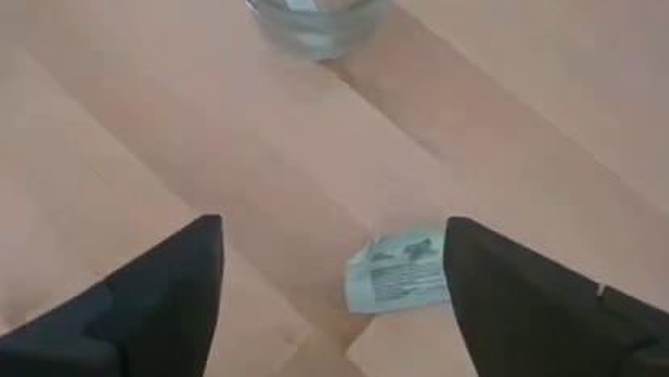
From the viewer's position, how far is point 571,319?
0.071 meters

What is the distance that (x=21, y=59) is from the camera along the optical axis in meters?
0.252

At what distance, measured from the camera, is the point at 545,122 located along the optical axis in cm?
25.9

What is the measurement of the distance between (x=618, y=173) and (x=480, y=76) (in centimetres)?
7.6

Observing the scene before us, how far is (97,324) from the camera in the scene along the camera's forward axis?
0.202 feet

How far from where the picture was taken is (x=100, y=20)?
0.258 meters

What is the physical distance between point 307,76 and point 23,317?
0.176 metres

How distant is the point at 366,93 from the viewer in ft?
0.844

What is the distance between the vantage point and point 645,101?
26.2 centimetres

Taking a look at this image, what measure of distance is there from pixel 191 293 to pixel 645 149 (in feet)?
0.806

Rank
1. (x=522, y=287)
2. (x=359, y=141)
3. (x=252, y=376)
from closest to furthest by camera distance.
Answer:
1. (x=522, y=287)
2. (x=252, y=376)
3. (x=359, y=141)

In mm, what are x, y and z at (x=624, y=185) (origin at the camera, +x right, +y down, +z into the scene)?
(132, -2, 255)

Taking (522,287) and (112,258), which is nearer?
(522,287)

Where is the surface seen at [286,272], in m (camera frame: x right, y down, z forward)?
(-0.022, 0.038, 0.241)

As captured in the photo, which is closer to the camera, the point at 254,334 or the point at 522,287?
the point at 522,287

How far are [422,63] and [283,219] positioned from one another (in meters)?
0.102

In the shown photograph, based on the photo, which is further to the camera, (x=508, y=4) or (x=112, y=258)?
(x=508, y=4)

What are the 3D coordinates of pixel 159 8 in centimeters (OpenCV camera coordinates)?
(-9.1, -9.3, 26.0)

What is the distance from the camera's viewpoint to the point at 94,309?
0.064m

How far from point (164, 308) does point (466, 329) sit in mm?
57

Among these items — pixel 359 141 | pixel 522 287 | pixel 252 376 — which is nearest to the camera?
pixel 522 287

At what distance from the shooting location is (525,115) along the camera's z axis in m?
0.259

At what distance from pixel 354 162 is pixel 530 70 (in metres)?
0.098
